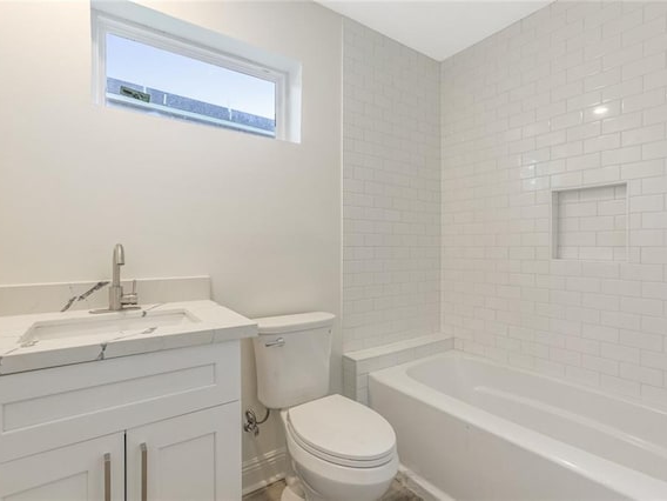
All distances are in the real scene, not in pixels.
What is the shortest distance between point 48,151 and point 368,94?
1.64 m

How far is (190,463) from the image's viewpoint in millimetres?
1051

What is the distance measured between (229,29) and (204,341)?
1492mm

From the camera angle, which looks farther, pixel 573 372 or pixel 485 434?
pixel 573 372

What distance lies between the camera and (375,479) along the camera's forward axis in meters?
1.25

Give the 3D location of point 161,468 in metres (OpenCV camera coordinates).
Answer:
(-0.48, 0.61, 1.01)

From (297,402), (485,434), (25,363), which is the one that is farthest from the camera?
(297,402)

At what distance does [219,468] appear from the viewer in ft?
3.59

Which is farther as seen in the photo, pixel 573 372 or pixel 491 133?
pixel 491 133

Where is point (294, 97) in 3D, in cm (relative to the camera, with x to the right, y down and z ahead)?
(-22, -85, 199)

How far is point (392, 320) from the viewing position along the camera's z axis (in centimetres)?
234

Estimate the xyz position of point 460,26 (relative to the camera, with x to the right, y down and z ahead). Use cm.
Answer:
(79, -139, 219)

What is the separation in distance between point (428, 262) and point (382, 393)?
0.98m

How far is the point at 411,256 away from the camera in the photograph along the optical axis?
2.42 metres

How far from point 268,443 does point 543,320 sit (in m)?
1.68

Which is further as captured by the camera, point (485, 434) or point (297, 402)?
point (297, 402)

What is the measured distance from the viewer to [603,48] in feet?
5.89

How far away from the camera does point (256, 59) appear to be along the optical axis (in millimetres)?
1915

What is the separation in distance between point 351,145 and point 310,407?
1.45m

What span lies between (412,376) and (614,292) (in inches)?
45.2

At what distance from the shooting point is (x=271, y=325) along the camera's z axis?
166 centimetres

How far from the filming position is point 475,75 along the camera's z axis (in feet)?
7.85

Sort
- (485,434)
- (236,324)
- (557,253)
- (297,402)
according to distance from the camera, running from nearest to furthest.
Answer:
(236,324)
(485,434)
(297,402)
(557,253)
